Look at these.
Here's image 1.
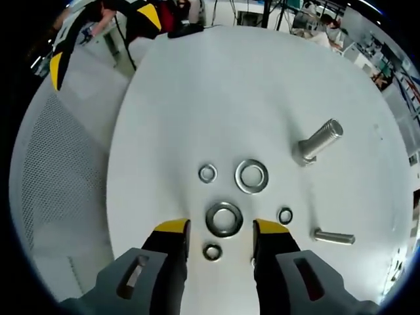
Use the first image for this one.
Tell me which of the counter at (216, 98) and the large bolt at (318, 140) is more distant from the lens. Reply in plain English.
Between the counter at (216, 98) and the large bolt at (318, 140), the one lying at greater depth is the counter.
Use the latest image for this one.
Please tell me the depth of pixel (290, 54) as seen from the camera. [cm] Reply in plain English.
Pixel (290, 54) sits 22.8 centimeters from the camera.
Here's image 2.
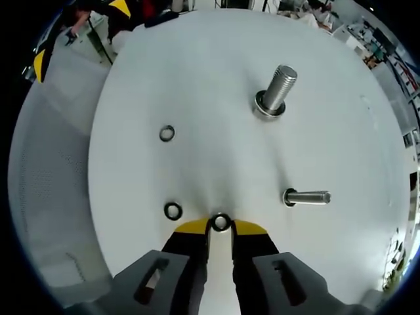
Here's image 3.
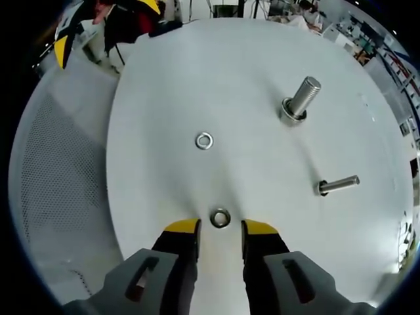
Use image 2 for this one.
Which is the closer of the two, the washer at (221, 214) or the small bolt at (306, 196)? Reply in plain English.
In the comparison between the washer at (221, 214) and the small bolt at (306, 196), the closer to the camera is the small bolt.
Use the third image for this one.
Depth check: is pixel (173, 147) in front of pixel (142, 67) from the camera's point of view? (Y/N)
Y.
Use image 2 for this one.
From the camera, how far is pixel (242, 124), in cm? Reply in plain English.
The scene depth at pixel (242, 124) is 14.0 centimeters.
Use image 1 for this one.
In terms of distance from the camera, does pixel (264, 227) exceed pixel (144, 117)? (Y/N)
N.
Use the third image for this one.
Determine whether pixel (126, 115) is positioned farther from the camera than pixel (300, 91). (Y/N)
Y.
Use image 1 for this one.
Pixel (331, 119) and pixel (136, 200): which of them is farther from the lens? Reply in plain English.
Checking pixel (331, 119) against pixel (136, 200), the farther from the camera turns out to be pixel (136, 200).
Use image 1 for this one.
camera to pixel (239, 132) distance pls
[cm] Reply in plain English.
Pixel (239, 132) has a depth from the camera of 15.2 centimeters.
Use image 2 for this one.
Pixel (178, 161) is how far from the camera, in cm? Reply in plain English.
The depth of pixel (178, 161) is 13.2 centimeters.
